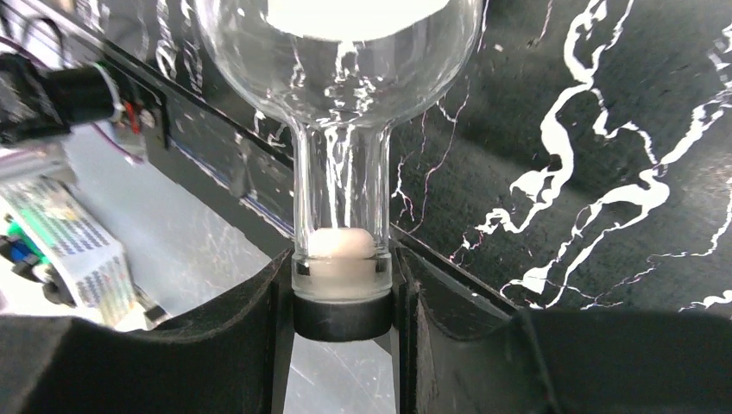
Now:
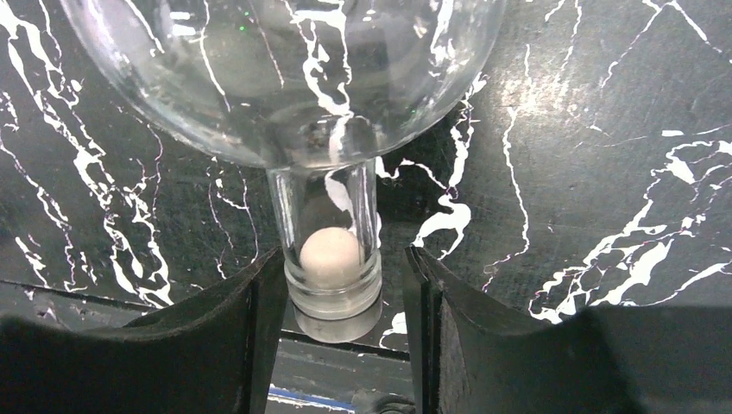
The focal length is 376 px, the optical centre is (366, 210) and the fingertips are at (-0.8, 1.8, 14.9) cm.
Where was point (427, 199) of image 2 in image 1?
[630, 168]
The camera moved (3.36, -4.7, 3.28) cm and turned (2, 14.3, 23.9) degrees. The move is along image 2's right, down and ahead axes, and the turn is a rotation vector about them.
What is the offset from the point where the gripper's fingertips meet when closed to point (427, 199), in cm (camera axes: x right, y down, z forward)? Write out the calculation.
Same point in image 1: (630, 168)
Lens distortion: small
With the camera's turn undone = (630, 168) rotated by (-2, -14.3, -23.9) degrees = (479, 112)
Disparity in y = 112 - 199 = -87 px
Pixels from centre = 112 - 210 = -98 px
Depth = (focal length * move down - pixels from centre * move ahead) / disparity = (376 * (-4.7) - (-98) * 3.28) / (-87) = (-1767.2 - (-321.44)) / (-87) = -1445.76 / (-87) = 16.6 cm
Right of the camera = (x - centre x) * depth / focal length = (427 - 366) * 16.6 / 376 = 2.7 cm
Down from the camera = (y - centre y) * depth / focal length = (199 - 210) * 16.6 / 376 = -0.5 cm
From the fingertips = (right, down, depth) - fingertips = (2.7, -0.5, 16.6) - (-0.8, 1.8, 14.9) = (3.5, -2.3, 1.7) cm
Between the fingers? no
